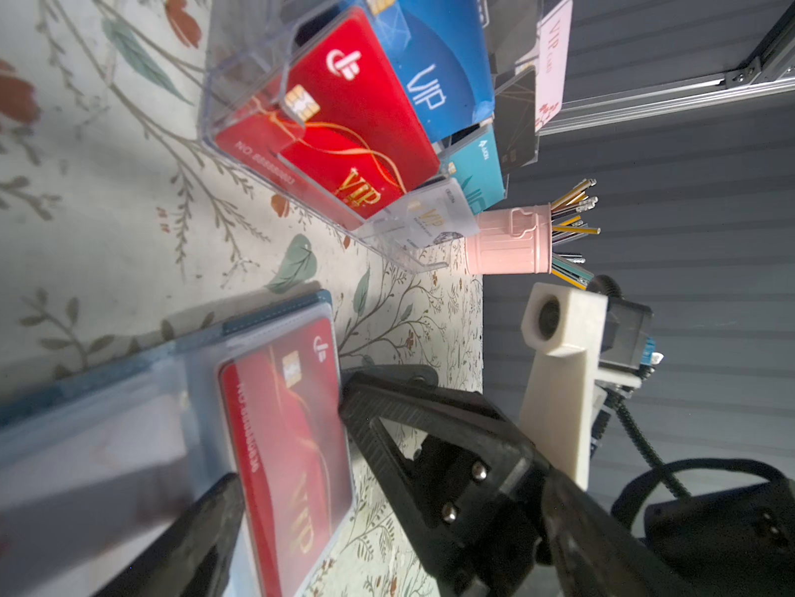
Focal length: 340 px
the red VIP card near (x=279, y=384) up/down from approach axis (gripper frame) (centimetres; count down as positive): -1.1
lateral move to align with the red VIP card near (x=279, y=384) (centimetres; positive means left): +3.8
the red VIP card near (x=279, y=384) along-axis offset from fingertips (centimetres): 3.1
